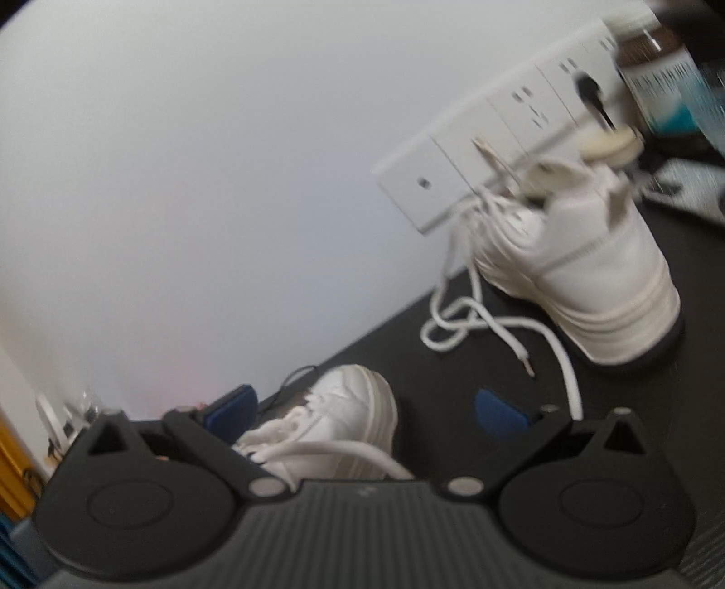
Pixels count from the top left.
From the lens, point column 276, row 305 is about 493 mm away.
In camera coordinates, point column 471, row 338 has a depth of 298 mm.
In camera coordinates, point column 179, row 178 has a depth of 415 mm.
Along the camera's viewing axis, point column 301, row 323 is 502 mm out.
Seen from the camera, point column 165, row 452 lies at a depth of 73 mm.
